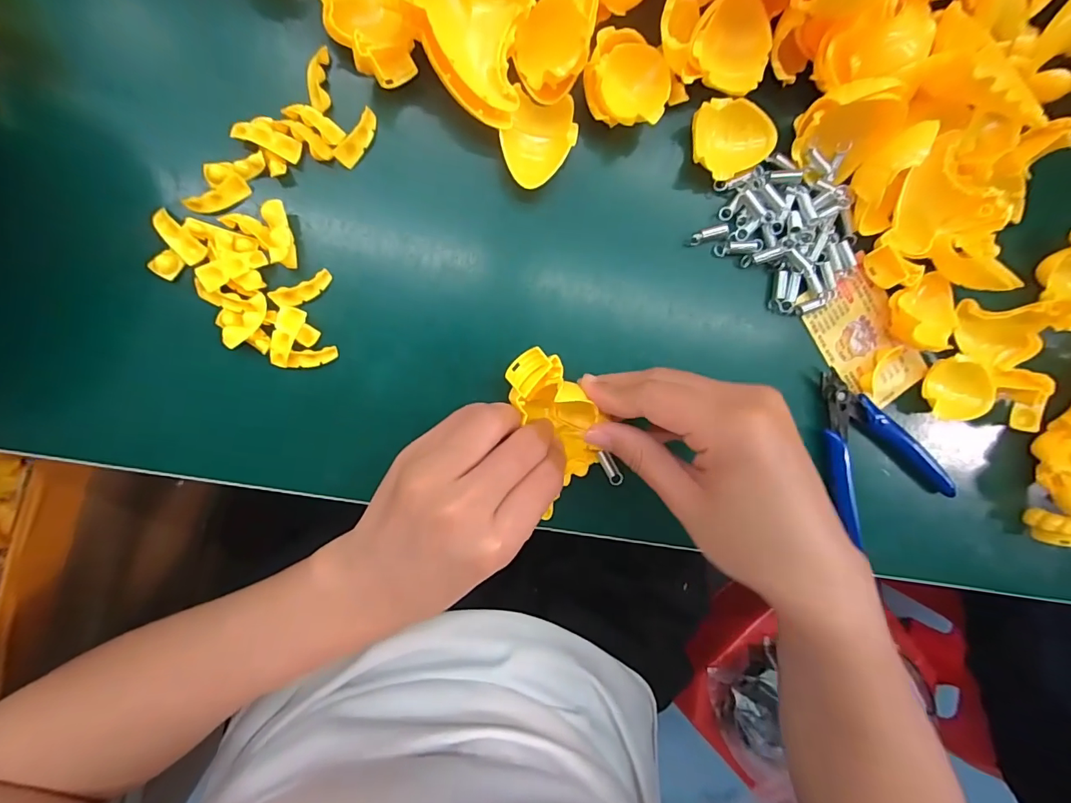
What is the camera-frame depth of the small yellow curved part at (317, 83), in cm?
22.2
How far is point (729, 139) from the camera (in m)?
0.241
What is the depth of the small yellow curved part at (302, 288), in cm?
22.7
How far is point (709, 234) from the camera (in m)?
0.252
